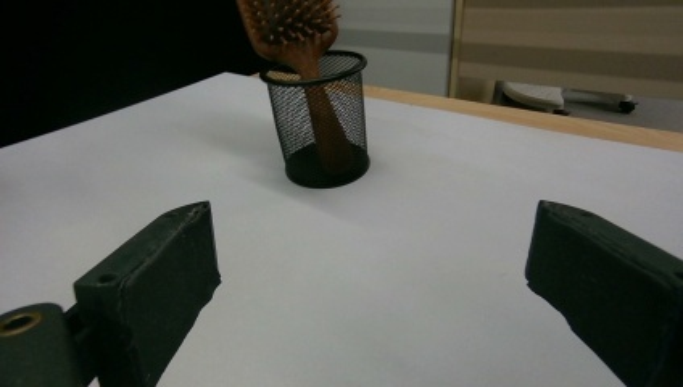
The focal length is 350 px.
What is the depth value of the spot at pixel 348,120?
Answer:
292 millimetres
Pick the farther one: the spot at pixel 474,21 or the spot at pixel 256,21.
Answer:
the spot at pixel 474,21
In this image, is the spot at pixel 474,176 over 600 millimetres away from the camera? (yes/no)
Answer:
no
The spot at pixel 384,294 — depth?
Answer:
213 millimetres
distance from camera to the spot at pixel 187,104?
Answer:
544 millimetres
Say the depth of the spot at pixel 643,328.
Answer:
66 millimetres
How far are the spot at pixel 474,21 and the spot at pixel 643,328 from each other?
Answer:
1493 millimetres
